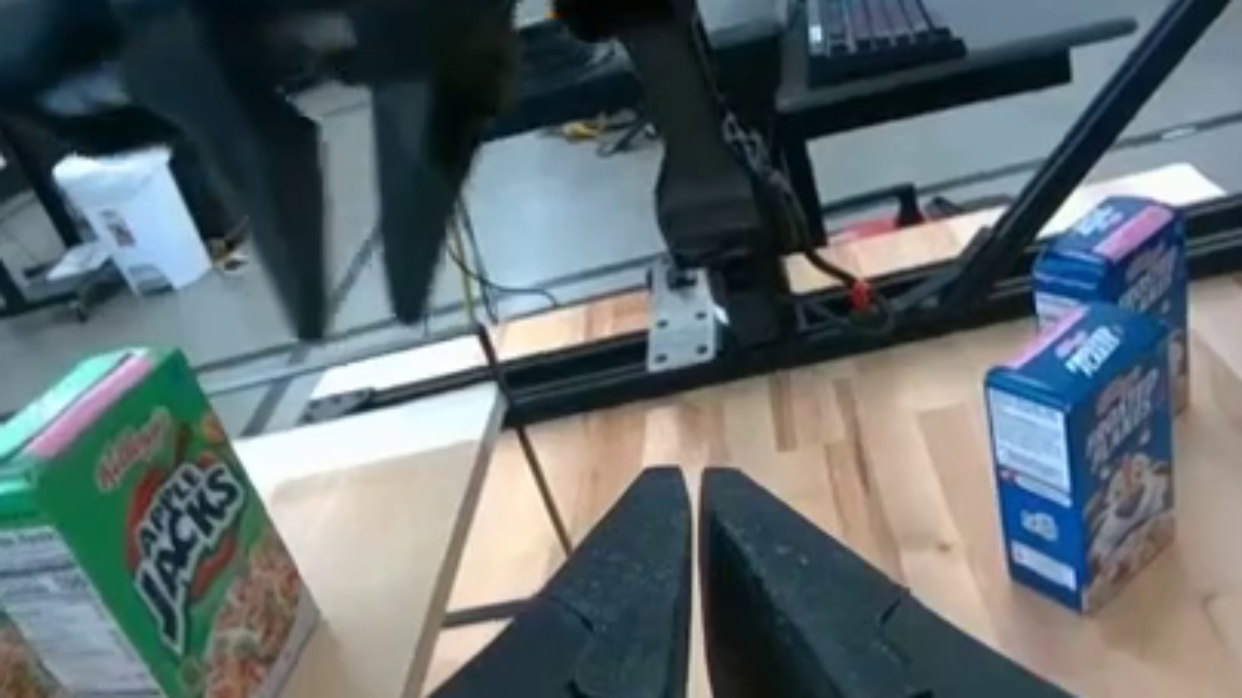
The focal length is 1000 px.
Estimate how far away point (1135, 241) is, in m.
0.486
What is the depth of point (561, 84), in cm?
108.5
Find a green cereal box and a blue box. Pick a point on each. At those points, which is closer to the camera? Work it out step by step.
Green cereal box: pixel (96, 508), depth ≈ 28.6 cm
Blue box: pixel (1080, 416), depth ≈ 40.6 cm
Depths: 28.6 < 40.6
Closer: green cereal box
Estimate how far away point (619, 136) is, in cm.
396.9
